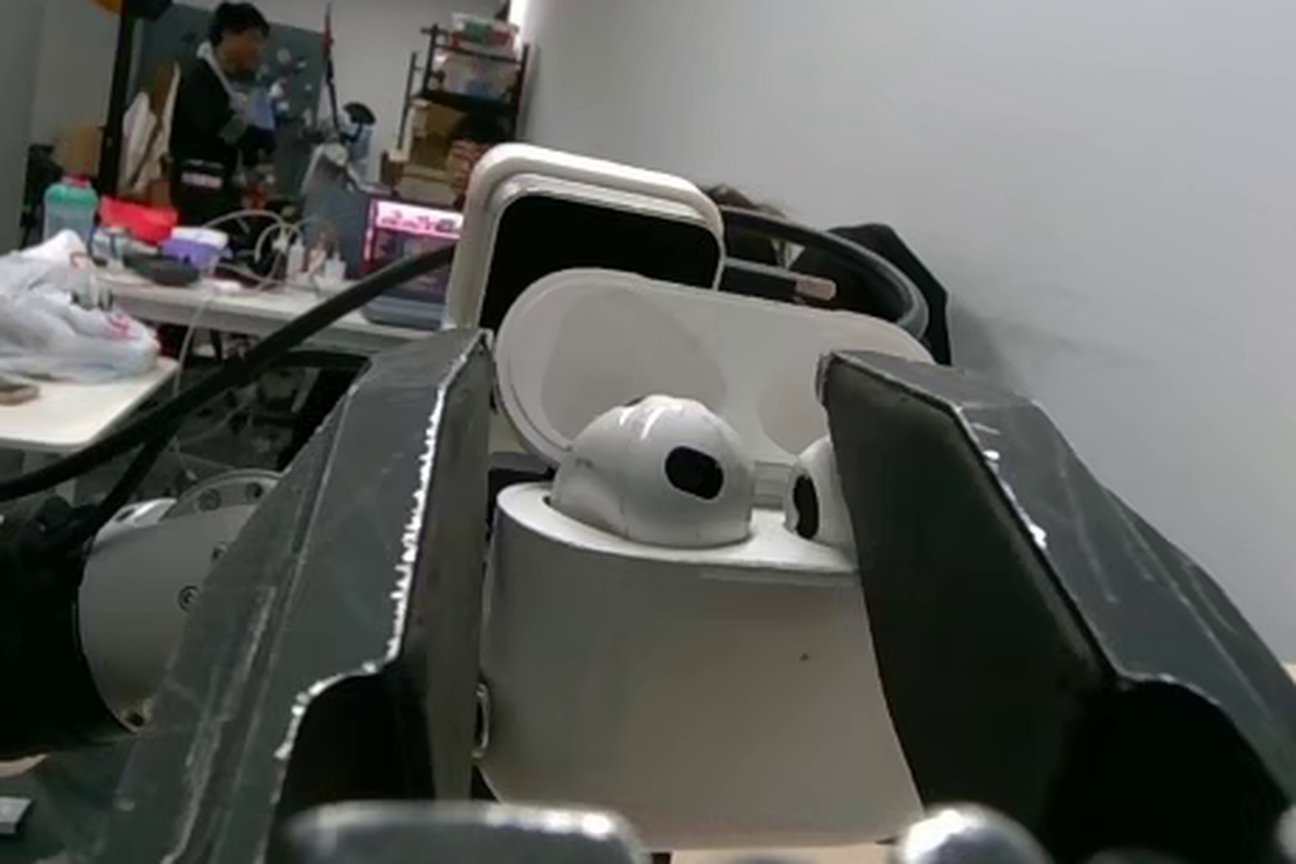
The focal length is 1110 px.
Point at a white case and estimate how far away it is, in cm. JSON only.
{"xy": [691, 694], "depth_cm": 10.1}
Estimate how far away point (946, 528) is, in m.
0.07
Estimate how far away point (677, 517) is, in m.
0.11
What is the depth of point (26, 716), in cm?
26.1
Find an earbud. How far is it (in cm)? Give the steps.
Position in the image: (657, 472)
Edge pixels: (559, 471), (753, 471)
Size in the image = 753 - 559 = 194 px
True size ≈ 2.0 cm
Distance from the camera = focal length × true size / size in the image = 1110 × 2.0 / 194 = 11.4 cm
